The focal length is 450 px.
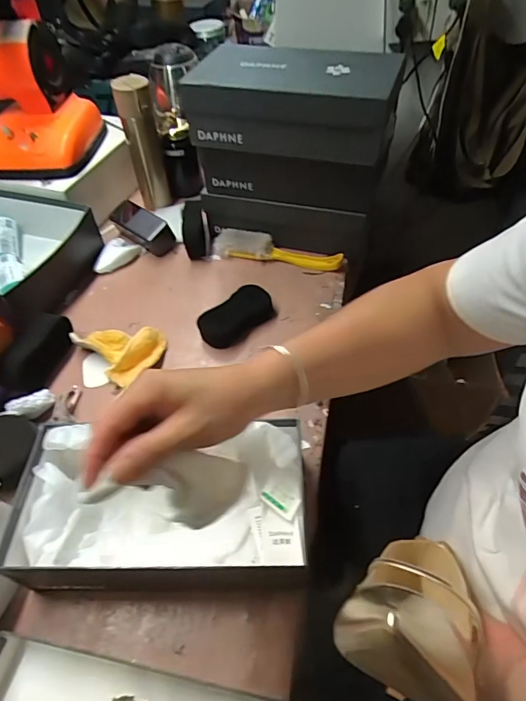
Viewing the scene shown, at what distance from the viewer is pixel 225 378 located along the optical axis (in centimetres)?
31.6

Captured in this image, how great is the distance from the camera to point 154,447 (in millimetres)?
288

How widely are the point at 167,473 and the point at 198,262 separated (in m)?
0.565

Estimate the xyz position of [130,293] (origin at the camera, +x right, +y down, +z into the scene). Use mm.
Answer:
(-225, -97, 759)

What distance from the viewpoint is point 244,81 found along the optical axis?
62.9cm

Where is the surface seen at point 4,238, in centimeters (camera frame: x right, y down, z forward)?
(-47.5, -20.6, 81.9)

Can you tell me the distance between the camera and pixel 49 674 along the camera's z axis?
41.3cm

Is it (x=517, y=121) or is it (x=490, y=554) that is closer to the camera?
(x=490, y=554)

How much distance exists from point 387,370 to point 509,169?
769 mm

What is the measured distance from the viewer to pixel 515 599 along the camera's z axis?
0.999 feet

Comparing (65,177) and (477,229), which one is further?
(477,229)

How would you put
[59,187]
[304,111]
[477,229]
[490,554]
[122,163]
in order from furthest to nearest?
[477,229]
[122,163]
[59,187]
[304,111]
[490,554]

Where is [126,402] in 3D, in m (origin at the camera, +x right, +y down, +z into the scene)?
(-0.089, 0.034, 0.290)

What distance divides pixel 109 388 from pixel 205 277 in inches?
10.63

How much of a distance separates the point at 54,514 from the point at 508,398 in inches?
37.59

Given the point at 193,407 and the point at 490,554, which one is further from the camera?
the point at 490,554

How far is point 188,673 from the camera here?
0.422 m

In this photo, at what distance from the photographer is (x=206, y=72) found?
653mm

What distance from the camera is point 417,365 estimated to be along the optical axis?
406 millimetres

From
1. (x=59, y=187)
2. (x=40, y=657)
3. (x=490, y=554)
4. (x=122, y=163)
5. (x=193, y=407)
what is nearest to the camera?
(x=193, y=407)

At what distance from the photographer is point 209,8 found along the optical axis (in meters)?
1.464

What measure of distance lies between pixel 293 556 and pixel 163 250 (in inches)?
22.92

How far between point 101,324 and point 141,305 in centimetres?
7.3
